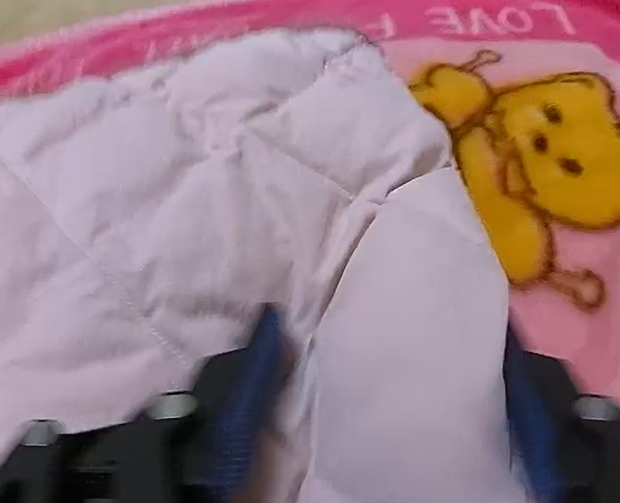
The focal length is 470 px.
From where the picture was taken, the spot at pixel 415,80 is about 0.29 m away.
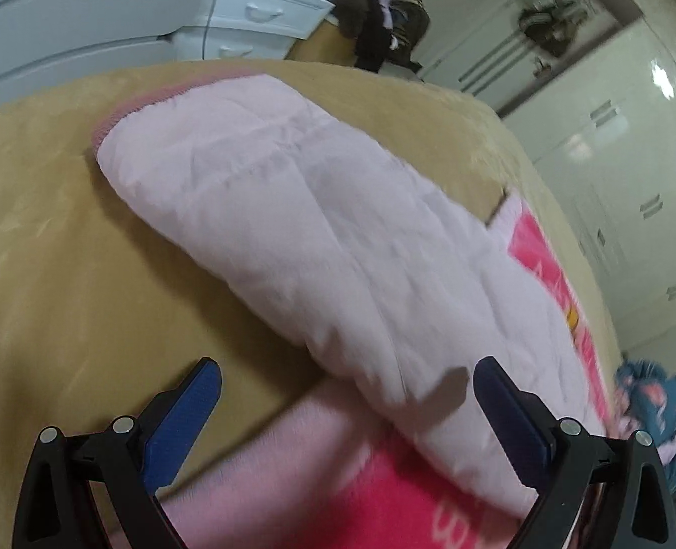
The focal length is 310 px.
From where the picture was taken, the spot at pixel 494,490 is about 0.12 m away.
